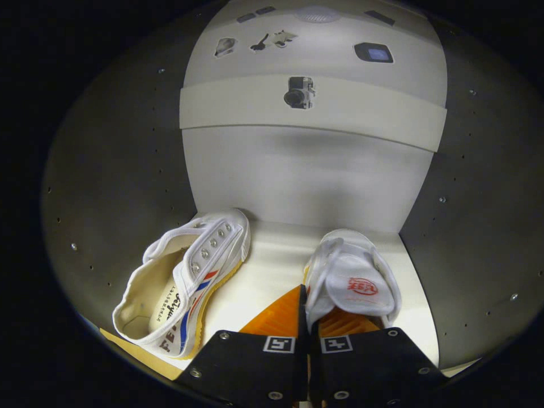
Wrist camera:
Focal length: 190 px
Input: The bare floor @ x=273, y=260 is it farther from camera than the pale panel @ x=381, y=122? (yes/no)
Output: Yes
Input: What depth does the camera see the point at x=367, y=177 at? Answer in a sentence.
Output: I'd estimate 20.6 centimeters.
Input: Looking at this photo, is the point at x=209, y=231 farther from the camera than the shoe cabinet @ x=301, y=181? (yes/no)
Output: No
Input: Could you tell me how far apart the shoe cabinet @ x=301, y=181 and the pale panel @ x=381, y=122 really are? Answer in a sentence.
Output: My estimate is 13.0 centimeters.
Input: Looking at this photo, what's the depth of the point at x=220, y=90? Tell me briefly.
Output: Depth: 18.3 centimeters.
